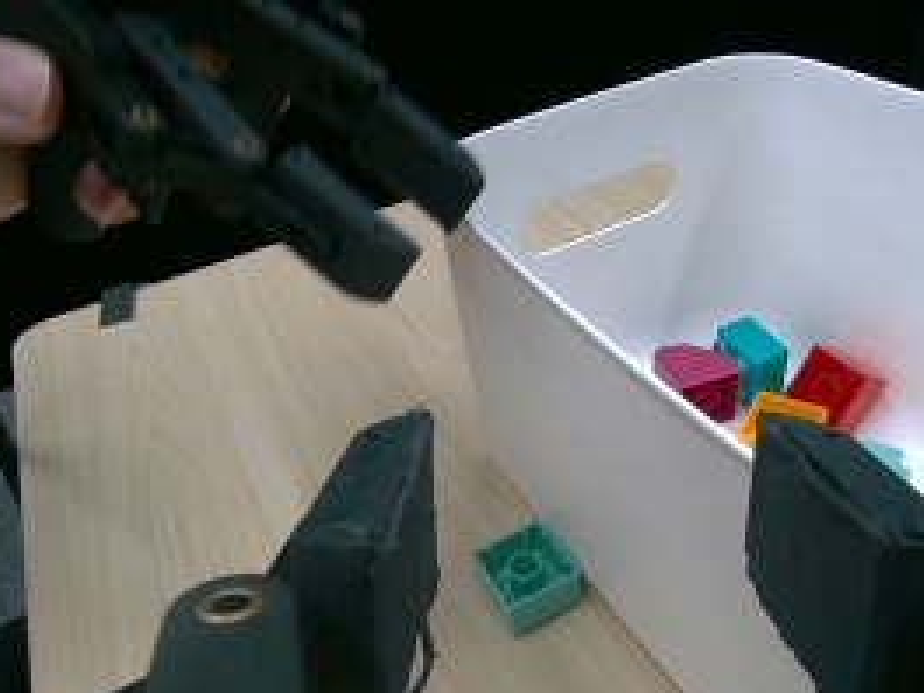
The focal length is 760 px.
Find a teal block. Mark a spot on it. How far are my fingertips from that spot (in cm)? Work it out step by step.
Where the fingertips would meet: at (587, 463), depth ≈ 11.2 cm
Teal block: at (530, 575), depth ≈ 30.5 cm
Ahead = object depth − fingertip depth = 30.5 − 11.2 = 19.3 cm
Right of the fingertips ≈ -0.7 cm
Down from the fingertips ≈ 5.6 cm
Total distance = √(ahead² + right² + down²) = √(19.3² + (-0.7)² + 5.6²) = 20.1 cm
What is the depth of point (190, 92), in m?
0.177
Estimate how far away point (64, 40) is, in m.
0.170
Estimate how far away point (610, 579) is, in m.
0.273
